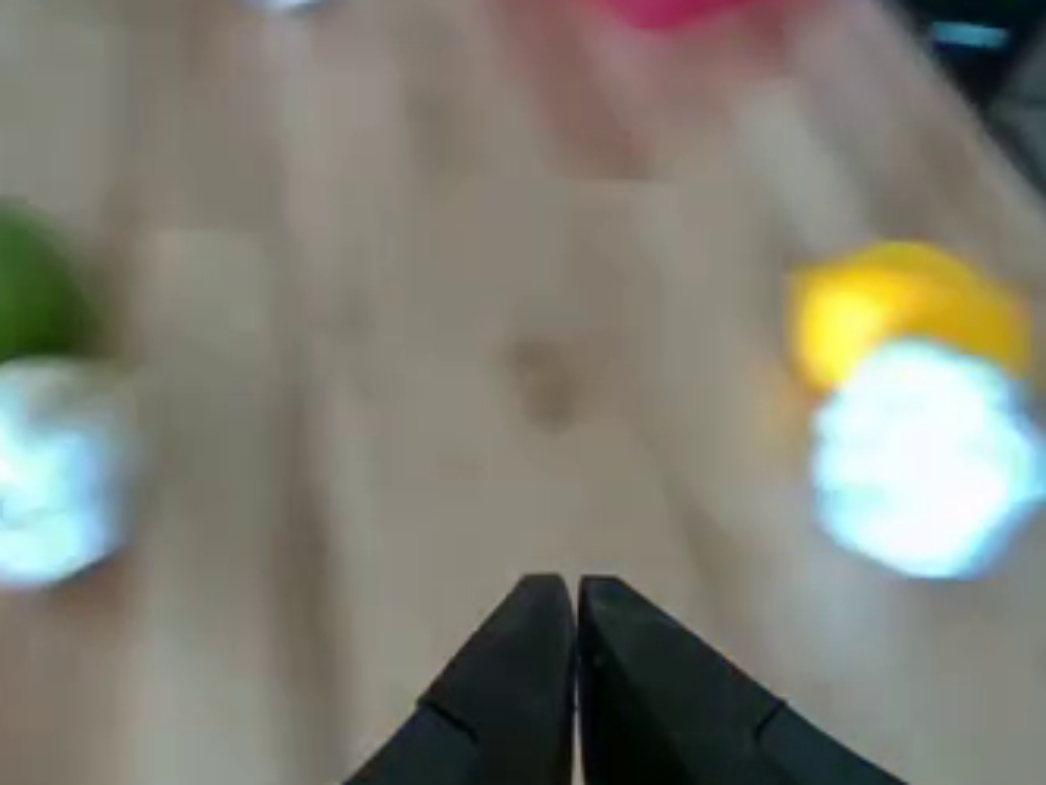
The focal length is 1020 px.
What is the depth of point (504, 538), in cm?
24.9
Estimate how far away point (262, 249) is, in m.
0.294
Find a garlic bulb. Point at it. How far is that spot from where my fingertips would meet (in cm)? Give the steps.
Where the fingertips would meet: at (581, 629), depth ~ 11.0 cm
Garlic bulb: at (17, 463), depth ~ 18.5 cm
Ahead = object depth - fingertip depth = 18.5 - 11.0 = 7.5 cm
Right of the fingertips ~ -9.6 cm
Down from the fingertips ~ -1.7 cm
Straight-line distance = sqrt(ahead**2 + right**2 + down**2) = sqrt(7.5**2 + (-9.6)**2 + (-1.7)**2) = 12.3 cm
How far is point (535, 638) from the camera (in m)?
0.086
